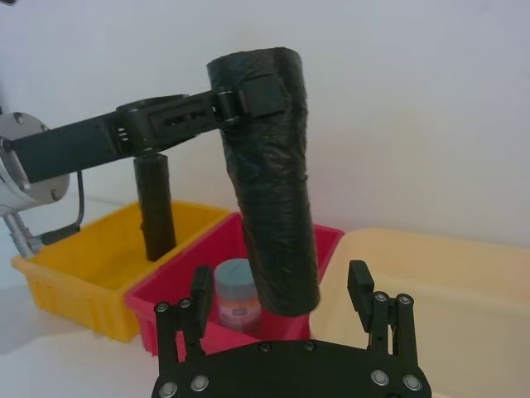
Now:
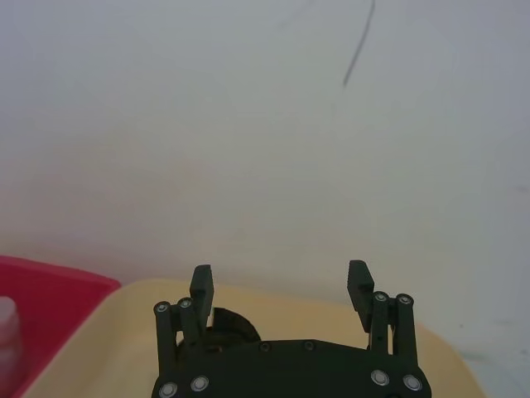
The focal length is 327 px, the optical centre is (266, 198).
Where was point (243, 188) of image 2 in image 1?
[443, 167]
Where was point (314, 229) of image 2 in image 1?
[512, 200]
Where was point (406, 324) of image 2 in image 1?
on the gripper
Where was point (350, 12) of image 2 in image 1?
out of view
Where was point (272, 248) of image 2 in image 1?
[469, 219]
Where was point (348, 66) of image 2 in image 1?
out of view
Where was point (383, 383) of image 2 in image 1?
on the gripper
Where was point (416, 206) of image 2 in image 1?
out of view
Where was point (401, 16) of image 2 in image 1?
out of view
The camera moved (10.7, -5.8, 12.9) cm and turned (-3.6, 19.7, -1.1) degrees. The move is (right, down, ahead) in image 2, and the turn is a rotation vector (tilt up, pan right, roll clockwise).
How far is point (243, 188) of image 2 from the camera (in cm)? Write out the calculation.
Same point in image 1: (443, 167)
Lens distortion: small
Without the rotation = (443, 167) rotated by (3.6, -19.7, 1.1) degrees = (318, 153)
Shift in x = 318 - 243 = 75 px
Pixels from centre = 318 - 266 = 52 px
Depth = (focal length · move right - pixels from centre · move ahead) / shift = (327 · 10.7 - 52 · 12.9) / 75 = (3498.9 - 670.8) / 75 = 2828.1 / 75 = 37.7 cm
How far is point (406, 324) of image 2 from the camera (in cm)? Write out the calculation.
Same point in image 1: it moves with the camera, so can't triangulate
Depth by eye ≈ 13.5 cm
